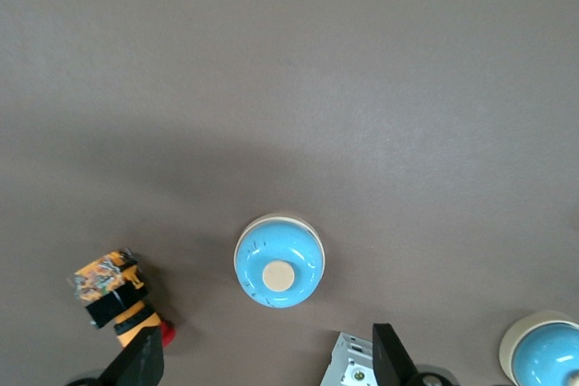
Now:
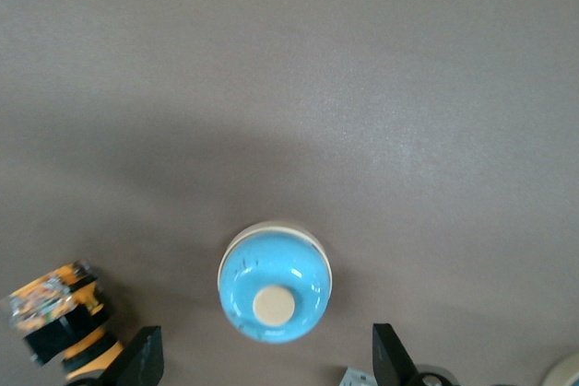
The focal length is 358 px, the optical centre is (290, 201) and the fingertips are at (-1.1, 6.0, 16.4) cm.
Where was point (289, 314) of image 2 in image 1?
[290, 283]
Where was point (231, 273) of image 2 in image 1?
[245, 252]
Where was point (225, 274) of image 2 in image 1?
[240, 253]
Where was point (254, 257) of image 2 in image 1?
[262, 240]
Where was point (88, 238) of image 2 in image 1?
[130, 230]
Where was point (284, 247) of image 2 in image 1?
[285, 232]
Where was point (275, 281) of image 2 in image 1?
[278, 258]
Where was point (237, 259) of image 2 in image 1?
[249, 242]
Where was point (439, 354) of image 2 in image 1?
[414, 318]
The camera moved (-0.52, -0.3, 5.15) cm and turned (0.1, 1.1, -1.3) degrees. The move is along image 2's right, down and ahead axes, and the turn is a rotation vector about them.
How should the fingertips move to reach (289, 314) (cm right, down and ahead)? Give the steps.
In image 1: (290, 283)
Lens distortion: small
With the camera's turn undone = (290, 283) rotated by (-0.1, -1.1, 1.3) degrees = (281, 284)
Disparity in y = 284 - 314 = -30 px
Pixels from centre = 284 - 201 = 83 px
Depth = (focal length * move down - pixels from centre * move ahead) / disparity = (358 * (-0.3) - 83 * 5.15) / (-30) = (-107.4 - 427.45) / (-30) = -534.85 / (-30) = 17.8 cm
Right of the camera = (x - centre x) * depth / focal length = (289 - 290) * 17.8 / 358 = 0.0 cm
Down from the camera = (y - centre y) * depth / focal length = (314 - 201) * 17.8 / 358 = 5.6 cm
Offset = (right, down, depth) - fingertips = (0.0, 5.6, 17.8) - (-1.1, 6.0, 16.4) = (1.1, -0.4, 1.4) cm
Between the fingers? maybe
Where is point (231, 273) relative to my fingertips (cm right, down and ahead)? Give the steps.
In image 1: (245, 252)
Lens distortion: small
With the camera's turn undone = (245, 252) rotated by (-0.1, -1.1, 1.3) degrees = (237, 252)
Disparity in y = 252 - 273 = -21 px
Pixels from centre = 252 - 201 = 51 px
Depth = (focal length * move down - pixels from centre * move ahead) / disparity = (358 * (-0.3) - 51 * 5.15) / (-21) = (-107.4 - 262.65) / (-21) = -370.05 / (-21) = 17.6 cm
Right of the camera = (x - centre x) * depth / focal length = (231 - 290) * 17.6 / 358 = -2.9 cm
Down from the camera = (y - centre y) * depth / focal length = (273 - 201) * 17.6 / 358 = 3.5 cm
Offset = (right, down, depth) - fingertips = (-2.9, 3.5, 17.6) - (-1.1, 6.0, 16.4) = (-1.8, -2.5, 1.2) cm
Between the fingers? no
